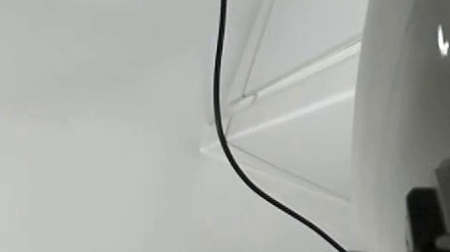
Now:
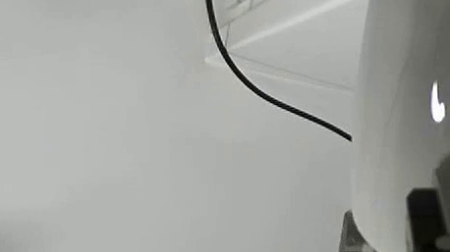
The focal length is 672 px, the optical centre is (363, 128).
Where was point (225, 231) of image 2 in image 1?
out of view
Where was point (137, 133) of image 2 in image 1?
[124, 213]
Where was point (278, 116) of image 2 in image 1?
[268, 213]
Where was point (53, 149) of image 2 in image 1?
[39, 218]
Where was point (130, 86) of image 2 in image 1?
[126, 165]
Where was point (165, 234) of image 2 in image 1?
out of view
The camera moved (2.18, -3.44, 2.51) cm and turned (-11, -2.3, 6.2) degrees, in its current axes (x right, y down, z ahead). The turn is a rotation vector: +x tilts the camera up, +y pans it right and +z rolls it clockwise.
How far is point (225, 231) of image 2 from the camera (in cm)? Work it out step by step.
In image 1: out of view, so can't triangulate
Estimated depth: about 88.7 cm
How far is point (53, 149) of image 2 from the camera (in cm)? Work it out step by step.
In image 1: (39, 218)
Lens distortion: small
Without the rotation = (39, 218) rotated by (11, 2.3, -6.2) degrees = (80, 120)
Disparity in y = 120 - 149 = -29 px
Pixels from centre = 120 - 128 = -8 px
Depth = (focal length * move down - pixels from centre * move ahead) / disparity = (672 * (-3.44) - (-8) * 2.51) / (-29) = (-2311.68 - (-20.08)) / (-29) = -2291.6 / (-29) = 79.0 cm
